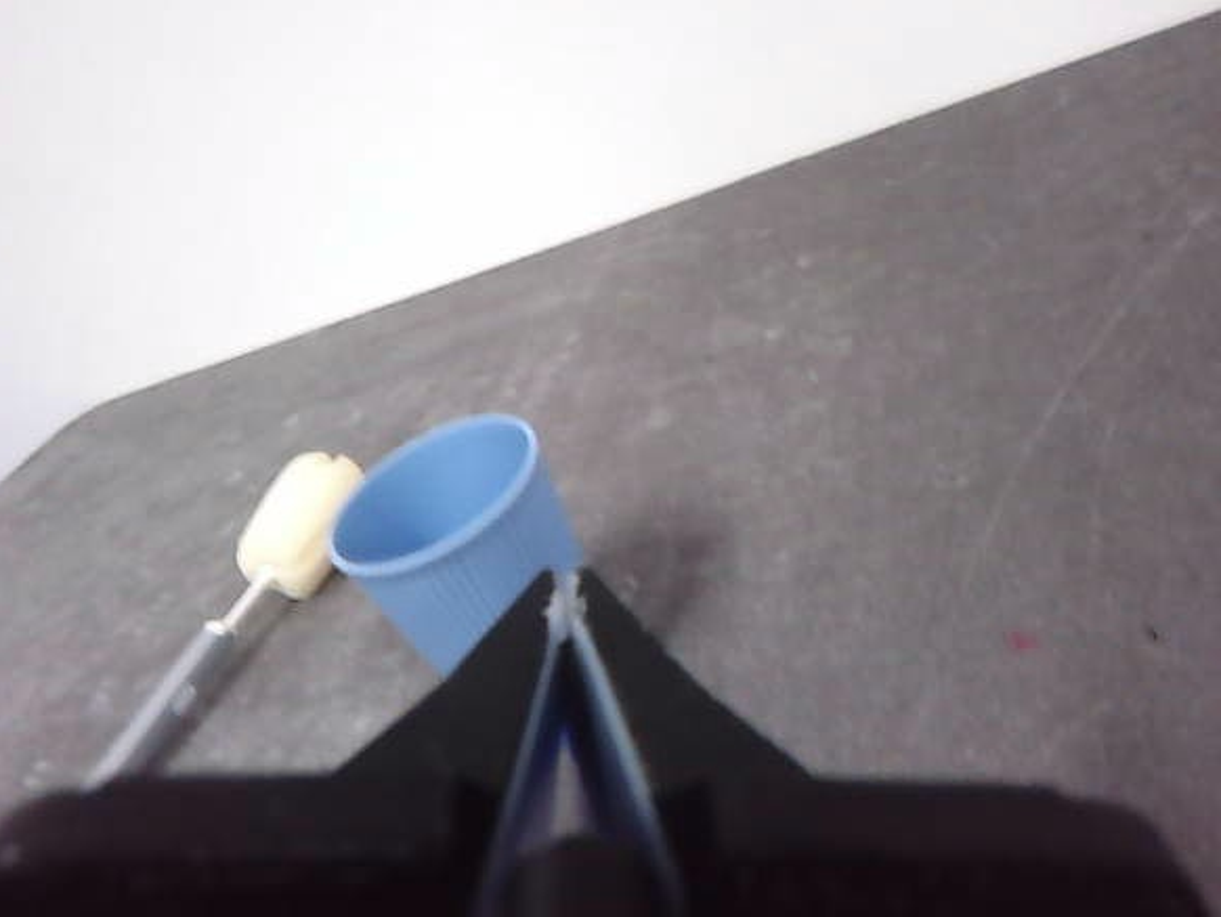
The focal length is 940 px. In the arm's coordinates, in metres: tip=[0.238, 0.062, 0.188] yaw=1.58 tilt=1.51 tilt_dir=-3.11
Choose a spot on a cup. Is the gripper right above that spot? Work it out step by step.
Cup: at (420, 559)
Where the gripper would land: below the image
Error right in the image ≈ -0.075 m
Error up in the image ≈ 0.140 m
Image right, in the arm's axes = (cos(yaw), sin(yaw)) = (cos(1.58), sin(1.58)) = (-0.009, 1.000)
Image up, in the arm's axes = (-sin(yaw), cos(yaw)) = (-1.000, -0.009)
Move = error right * image right + error up * image up = -0.075 * (-0.009, 1.000) + 0.140 * (-1.000, -0.009) = (-0.139, -0.076) m
New position = tip + move = (0.238, 0.062) + (-0.139, -0.076) = (0.099, -0.014) m
Distance to move = sqrt((-0.139)^2 + (-0.076)^2) = 0.158 m
Lined up (within 0.02 m)? 0.158 >= 0.02, so no
